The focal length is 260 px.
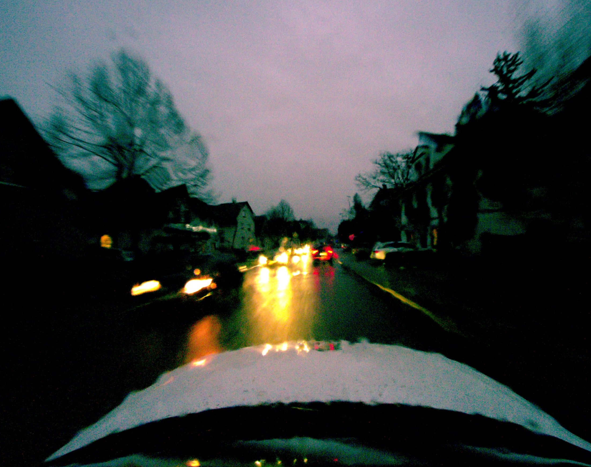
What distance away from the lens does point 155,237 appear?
2636 cm

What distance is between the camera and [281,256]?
21.5 m

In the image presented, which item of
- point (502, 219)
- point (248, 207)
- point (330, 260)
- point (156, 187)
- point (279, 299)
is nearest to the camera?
point (279, 299)

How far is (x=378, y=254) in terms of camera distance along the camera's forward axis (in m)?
17.9

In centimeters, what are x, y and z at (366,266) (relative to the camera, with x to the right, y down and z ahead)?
(491, 224, 1741)

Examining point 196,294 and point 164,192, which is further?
point 164,192

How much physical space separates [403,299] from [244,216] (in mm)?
49291

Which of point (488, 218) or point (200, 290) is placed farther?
point (488, 218)

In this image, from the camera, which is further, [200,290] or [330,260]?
[330,260]

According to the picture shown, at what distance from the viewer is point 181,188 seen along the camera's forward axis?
40.8 ft

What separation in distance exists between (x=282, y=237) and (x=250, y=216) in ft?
36.0

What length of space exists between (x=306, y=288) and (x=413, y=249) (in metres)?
11.5

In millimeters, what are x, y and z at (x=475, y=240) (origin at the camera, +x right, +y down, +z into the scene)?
(11172, 411, 15175)

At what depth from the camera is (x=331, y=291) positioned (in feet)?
27.8

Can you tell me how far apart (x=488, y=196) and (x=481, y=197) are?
376 millimetres

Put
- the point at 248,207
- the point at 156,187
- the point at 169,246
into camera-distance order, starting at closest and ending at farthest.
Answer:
the point at 156,187, the point at 169,246, the point at 248,207

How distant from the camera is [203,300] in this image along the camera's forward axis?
7085mm

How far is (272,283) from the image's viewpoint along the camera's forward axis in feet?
35.9

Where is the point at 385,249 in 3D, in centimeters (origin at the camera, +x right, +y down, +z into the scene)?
(635, 112, 1776)

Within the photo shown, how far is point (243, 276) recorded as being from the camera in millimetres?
9955

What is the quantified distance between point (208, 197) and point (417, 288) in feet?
32.7

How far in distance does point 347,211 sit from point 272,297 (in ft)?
99.1

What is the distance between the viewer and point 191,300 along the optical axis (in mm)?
7010
